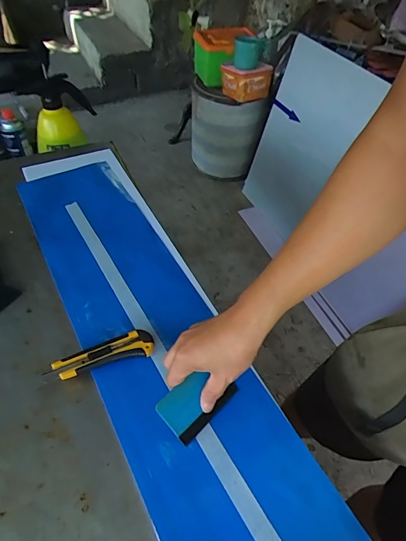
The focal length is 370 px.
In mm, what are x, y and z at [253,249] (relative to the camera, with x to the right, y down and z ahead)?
(232, -97, 1701)

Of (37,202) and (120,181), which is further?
(120,181)

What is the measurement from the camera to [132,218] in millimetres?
733

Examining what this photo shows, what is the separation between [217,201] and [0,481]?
169.8 centimetres

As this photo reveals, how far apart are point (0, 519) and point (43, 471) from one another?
5.8 centimetres

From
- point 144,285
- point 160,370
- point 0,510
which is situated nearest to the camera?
point 0,510

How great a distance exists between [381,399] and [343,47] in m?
1.374

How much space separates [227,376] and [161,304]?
0.249m

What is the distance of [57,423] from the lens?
0.466 meters

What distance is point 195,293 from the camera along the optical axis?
648 mm

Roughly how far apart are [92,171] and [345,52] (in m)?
1.141

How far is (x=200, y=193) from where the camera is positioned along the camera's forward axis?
2014 millimetres

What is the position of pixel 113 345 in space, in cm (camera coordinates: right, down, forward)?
(-12.6, 10.5, 52.0)

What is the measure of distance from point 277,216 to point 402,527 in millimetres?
1593

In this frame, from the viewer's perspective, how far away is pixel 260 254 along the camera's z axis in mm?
1664

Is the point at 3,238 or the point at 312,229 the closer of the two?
the point at 312,229

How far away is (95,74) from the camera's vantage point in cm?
256.1

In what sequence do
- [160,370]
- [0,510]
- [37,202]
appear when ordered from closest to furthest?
[0,510] → [160,370] → [37,202]

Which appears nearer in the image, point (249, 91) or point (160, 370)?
point (160, 370)

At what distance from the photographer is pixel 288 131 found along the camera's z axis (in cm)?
188.9

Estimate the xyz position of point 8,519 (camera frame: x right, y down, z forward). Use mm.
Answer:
(-213, 273, 399)

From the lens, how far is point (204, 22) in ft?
6.634

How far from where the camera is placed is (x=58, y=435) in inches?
18.00
